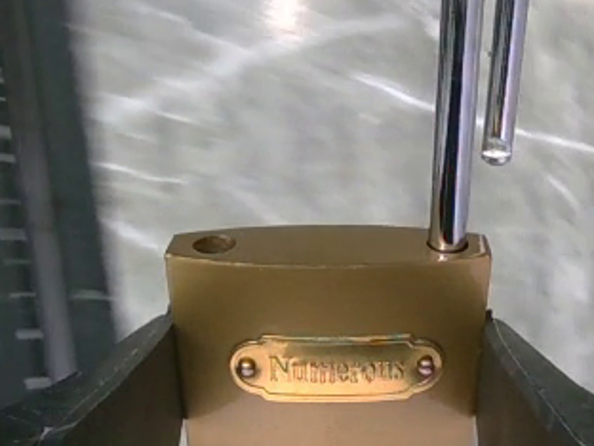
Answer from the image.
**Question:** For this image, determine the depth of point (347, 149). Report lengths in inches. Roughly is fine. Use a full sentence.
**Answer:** Relative to the camera, point (347, 149) sits at a depth of 11 in.

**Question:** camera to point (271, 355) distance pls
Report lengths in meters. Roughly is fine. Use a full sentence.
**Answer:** From the lens, point (271, 355) is about 0.13 m away.

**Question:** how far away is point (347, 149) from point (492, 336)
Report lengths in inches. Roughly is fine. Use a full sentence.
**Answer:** The distance separating point (492, 336) and point (347, 149) is roughly 6 in.

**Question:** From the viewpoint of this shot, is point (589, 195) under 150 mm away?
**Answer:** No.

